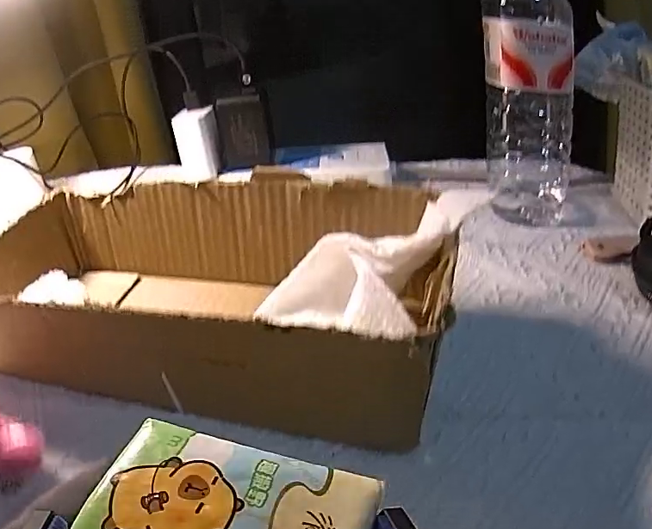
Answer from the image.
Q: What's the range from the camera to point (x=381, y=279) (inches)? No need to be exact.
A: 10 inches
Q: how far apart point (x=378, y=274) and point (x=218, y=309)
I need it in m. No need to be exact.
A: 0.11 meters
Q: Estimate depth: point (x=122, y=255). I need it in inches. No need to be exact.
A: 14 inches
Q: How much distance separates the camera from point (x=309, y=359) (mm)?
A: 190 millimeters
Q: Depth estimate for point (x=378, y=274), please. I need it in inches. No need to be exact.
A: 10 inches
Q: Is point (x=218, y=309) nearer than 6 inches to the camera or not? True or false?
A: False
